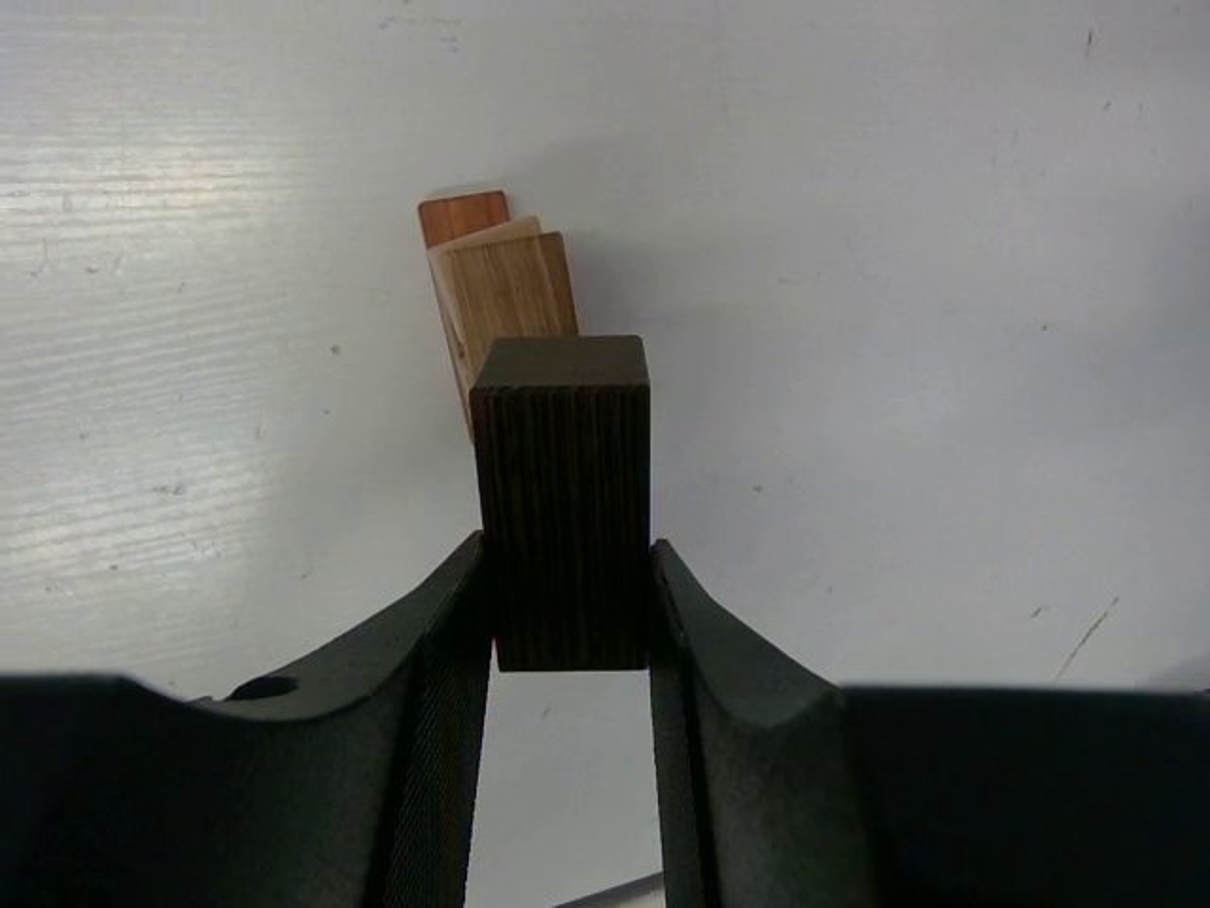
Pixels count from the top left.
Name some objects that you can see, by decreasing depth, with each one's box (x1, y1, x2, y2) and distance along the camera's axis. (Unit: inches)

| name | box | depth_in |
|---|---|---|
| brown wooden block | [418, 191, 510, 248] | 9.9 |
| brown wooden block | [435, 233, 579, 384] | 7.5 |

